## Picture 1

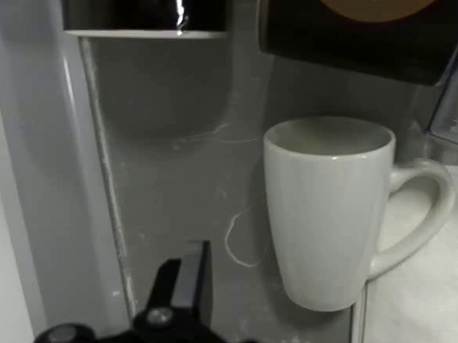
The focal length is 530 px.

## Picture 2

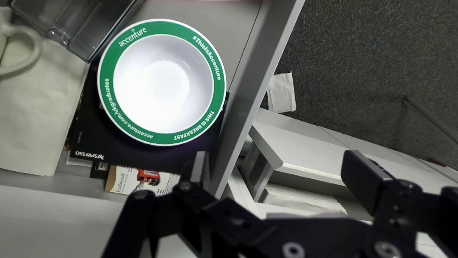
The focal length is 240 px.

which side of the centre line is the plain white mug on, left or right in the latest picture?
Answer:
left
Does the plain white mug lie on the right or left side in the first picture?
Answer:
right
